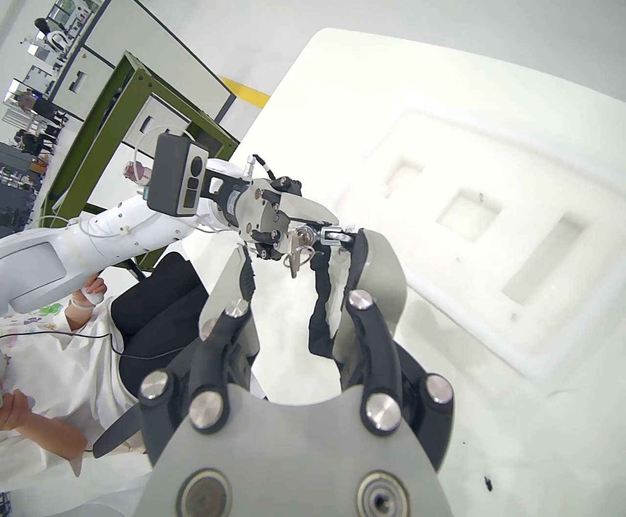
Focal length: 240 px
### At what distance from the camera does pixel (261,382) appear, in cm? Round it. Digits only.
39

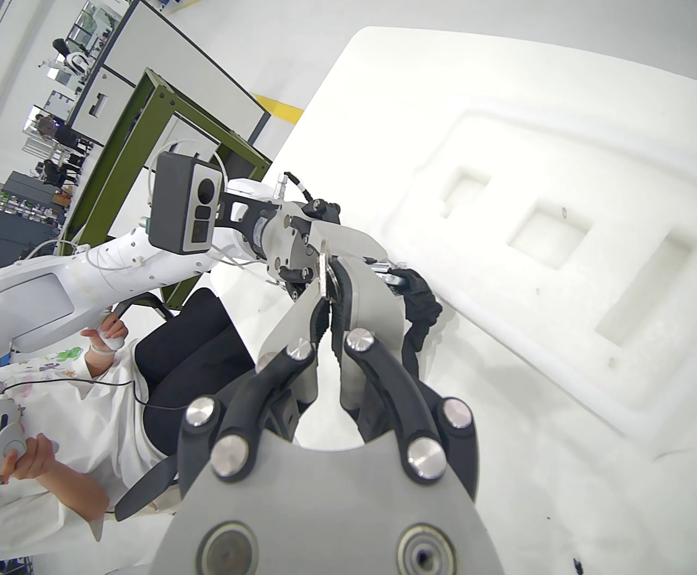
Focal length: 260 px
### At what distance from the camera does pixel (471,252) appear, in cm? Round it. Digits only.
26

